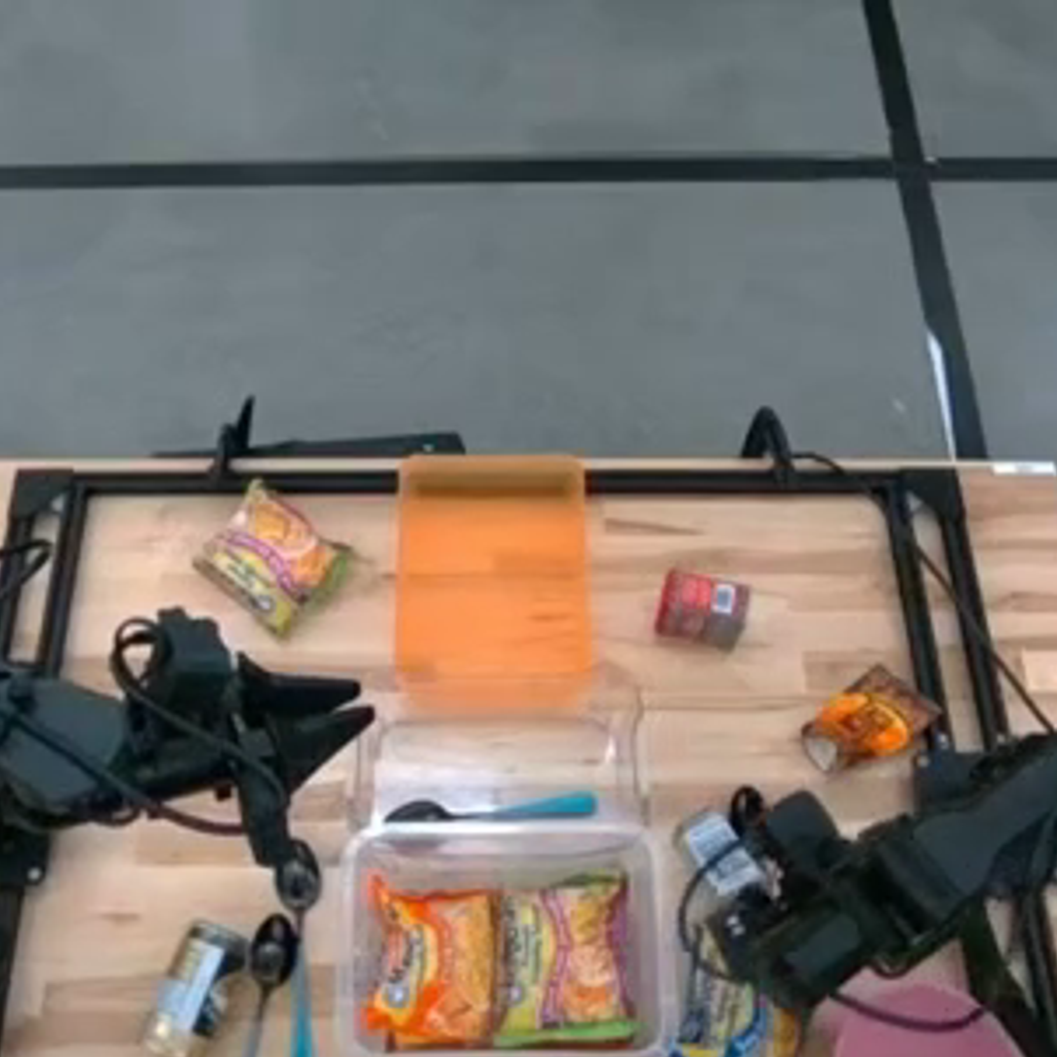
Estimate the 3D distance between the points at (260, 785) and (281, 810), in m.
0.018
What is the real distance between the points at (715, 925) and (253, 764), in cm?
42.2
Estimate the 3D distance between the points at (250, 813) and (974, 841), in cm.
44.7
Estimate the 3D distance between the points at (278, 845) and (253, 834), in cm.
1.7
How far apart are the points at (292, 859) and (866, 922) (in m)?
0.388
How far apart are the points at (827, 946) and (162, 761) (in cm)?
44.6
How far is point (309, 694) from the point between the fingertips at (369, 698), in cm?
3.7
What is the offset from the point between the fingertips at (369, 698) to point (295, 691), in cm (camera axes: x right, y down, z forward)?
-4.5, -0.5, -0.7
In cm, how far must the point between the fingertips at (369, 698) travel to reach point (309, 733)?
5.7
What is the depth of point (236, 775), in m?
0.616
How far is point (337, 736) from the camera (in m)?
0.681
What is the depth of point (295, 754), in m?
0.673
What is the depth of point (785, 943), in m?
0.754
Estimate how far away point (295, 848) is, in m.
0.619
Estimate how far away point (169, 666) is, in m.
0.618
